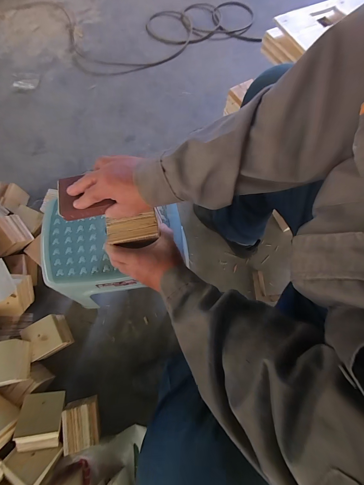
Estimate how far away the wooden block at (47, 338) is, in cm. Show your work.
Endpoints: (21, 338), (65, 318)
Physical span ≈ 14.2 cm
Span in the image = √((65 - 21)² + (338 - 318)²) = 48 px
Focal length ≈ 240 px
Depth = focal length · physical span / span in the image = 240 · 14.2 / 48 = 71.0 cm
